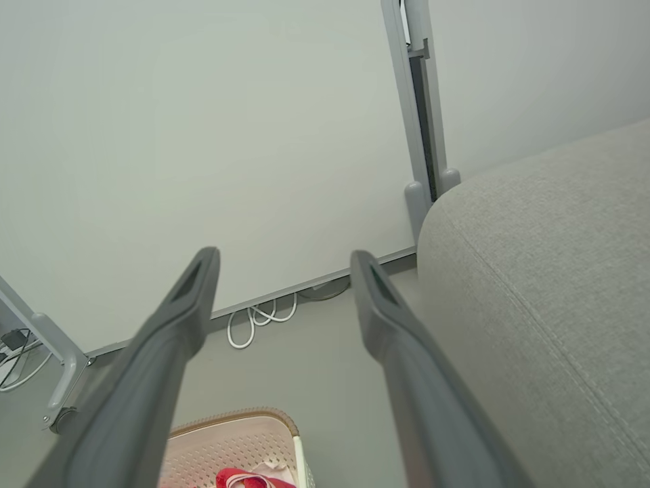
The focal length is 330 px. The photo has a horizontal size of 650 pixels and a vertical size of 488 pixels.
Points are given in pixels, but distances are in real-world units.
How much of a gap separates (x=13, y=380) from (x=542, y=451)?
1367mm

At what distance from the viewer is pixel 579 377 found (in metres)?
0.228

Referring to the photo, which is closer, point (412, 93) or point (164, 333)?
point (164, 333)

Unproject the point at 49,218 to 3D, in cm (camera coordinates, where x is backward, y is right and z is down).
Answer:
(-62.2, -57.7, -5.3)

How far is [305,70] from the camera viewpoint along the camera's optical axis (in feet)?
1.889

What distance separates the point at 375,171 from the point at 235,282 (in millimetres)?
406

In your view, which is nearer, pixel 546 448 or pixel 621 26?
pixel 546 448

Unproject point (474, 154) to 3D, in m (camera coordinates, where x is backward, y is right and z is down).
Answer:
(-0.714, 0.307, -0.186)

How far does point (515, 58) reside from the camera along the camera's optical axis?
626 millimetres

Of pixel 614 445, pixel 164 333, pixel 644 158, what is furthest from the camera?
pixel 644 158

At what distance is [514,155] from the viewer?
728mm

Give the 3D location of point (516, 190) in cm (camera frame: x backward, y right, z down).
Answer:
(-38.8, 21.3, -5.9)

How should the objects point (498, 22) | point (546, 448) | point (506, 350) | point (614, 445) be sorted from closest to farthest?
point (614, 445) < point (546, 448) < point (506, 350) < point (498, 22)

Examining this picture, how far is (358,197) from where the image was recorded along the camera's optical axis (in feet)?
2.355

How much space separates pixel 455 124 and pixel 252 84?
400 mm

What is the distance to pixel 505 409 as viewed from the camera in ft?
0.957

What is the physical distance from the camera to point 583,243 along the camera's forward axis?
11.45 inches

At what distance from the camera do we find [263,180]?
0.662 metres

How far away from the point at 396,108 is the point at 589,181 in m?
0.372

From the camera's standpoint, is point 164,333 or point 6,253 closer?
point 164,333

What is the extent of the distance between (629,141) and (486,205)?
17.8 cm

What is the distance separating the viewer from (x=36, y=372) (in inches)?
36.56

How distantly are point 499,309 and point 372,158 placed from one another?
44.3cm
